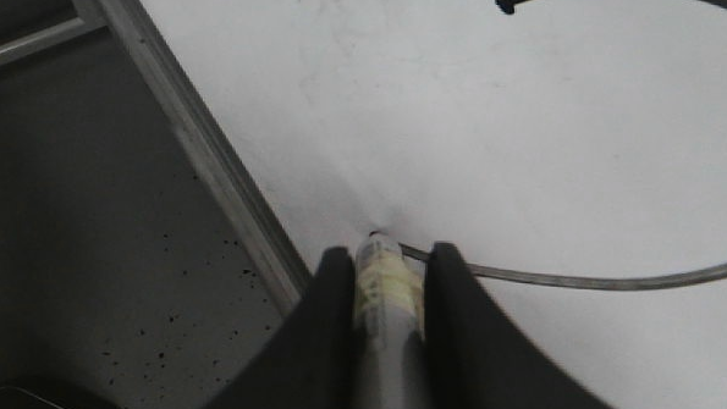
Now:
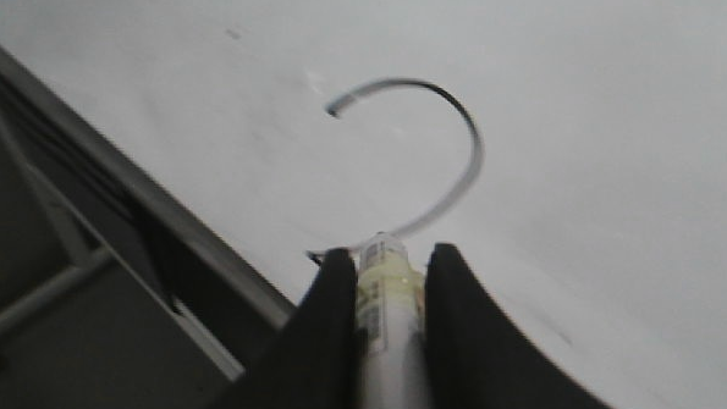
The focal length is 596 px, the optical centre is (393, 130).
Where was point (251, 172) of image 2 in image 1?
[300, 49]
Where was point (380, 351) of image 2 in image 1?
moved
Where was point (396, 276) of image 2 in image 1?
moved
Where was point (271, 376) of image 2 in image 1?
on the gripper
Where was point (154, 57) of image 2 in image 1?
out of view
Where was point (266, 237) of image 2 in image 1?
[305, 174]
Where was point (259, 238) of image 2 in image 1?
[292, 170]
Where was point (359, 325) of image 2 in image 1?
on the gripper
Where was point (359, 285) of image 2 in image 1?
on the gripper
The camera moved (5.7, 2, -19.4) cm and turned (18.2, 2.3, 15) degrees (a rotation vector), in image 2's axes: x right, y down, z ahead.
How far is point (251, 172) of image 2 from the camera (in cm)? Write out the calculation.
In image 1: (300, 49)
Lens distortion: small
With the camera's turn undone = (300, 49) rotated by (-18.2, -2.3, -15) degrees = (281, 269)
Disparity in y = 269 - 172 = 97 px
Pixels from centre = 269 - 130 = 139 px
Depth = (focal length * move down - pixels from centre * move ahead) / disparity = (596 * 2 - 139 * (-19.4)) / 97 = (1192 - (-2696.6)) / 97 = 3888.6 / 97 = 40.1 cm
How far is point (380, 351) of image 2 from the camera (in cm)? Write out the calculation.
In image 1: it moved, so can't triangulate
Depth by eye ~ 9.2 cm
